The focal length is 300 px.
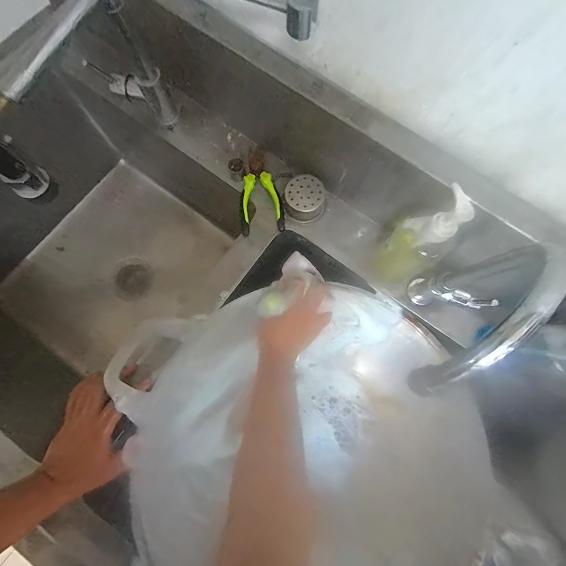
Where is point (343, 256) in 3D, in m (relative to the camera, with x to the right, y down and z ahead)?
(0.104, -0.046, 0.521)

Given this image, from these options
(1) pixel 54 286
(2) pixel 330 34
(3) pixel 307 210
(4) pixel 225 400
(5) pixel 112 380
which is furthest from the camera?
(1) pixel 54 286

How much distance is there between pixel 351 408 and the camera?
0.576m

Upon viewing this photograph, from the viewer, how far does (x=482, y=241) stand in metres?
0.385

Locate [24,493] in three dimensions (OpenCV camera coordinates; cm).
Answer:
(-29.7, 24.1, 35.0)

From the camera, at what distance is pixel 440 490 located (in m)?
0.468

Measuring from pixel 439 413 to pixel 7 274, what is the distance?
1041 millimetres

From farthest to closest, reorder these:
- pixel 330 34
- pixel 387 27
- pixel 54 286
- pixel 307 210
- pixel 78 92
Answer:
1. pixel 54 286
2. pixel 78 92
3. pixel 307 210
4. pixel 330 34
5. pixel 387 27

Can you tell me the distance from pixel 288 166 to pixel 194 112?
0.666 ft

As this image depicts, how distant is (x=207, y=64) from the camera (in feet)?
1.604

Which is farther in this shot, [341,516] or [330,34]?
[341,516]

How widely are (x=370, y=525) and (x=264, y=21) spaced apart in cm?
72.9

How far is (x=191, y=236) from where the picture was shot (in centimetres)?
88.9

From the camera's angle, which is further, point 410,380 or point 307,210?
point 410,380

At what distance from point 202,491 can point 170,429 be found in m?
0.112

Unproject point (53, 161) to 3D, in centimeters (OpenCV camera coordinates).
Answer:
(-53.4, -28.4, 71.0)

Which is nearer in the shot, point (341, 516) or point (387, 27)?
point (387, 27)

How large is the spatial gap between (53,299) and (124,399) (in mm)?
581

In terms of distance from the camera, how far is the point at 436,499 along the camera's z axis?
1.526 ft

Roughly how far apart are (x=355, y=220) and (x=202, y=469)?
1.565 feet

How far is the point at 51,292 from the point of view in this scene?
809mm

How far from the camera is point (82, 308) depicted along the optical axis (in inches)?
32.26

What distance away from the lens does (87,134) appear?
0.727 m
